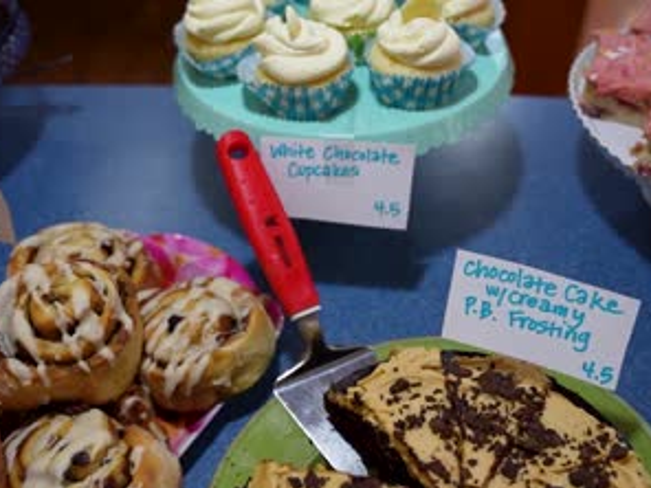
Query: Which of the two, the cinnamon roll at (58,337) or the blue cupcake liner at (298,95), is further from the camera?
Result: The blue cupcake liner.
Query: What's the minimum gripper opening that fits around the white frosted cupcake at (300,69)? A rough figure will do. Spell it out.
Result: Seventy-one millimetres.
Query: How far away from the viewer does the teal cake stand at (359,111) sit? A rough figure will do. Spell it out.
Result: Seven hundred fifty-seven millimetres.
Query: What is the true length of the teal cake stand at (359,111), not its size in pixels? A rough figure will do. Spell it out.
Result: Two hundred thirty millimetres.
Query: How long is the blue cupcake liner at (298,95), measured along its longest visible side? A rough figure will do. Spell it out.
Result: Seventy-five millimetres.
